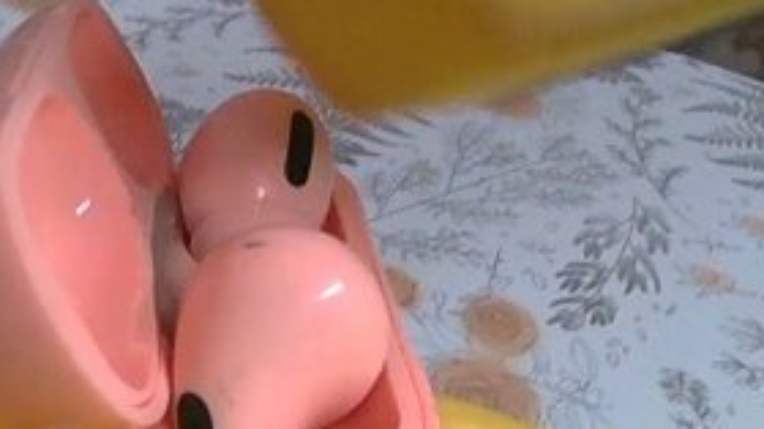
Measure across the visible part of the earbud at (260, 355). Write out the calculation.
Physical size ≈ 1.4 cm
Endpoints: (173, 355), (386, 355)
Size in pixels = 386 − 173 = 213 px
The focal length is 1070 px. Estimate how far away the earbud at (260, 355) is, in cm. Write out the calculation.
Distance = focal length × physical size / size in pixels = 1070 × 1.4 / 213 = 7.0 cm
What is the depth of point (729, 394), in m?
0.362
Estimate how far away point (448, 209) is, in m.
0.434
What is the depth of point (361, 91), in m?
0.090
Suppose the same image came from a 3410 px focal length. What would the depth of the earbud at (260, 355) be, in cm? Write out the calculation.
Distance = focal length × physical size / size in pixels = 3410 × 1.4 / 213 = 22.4 cm
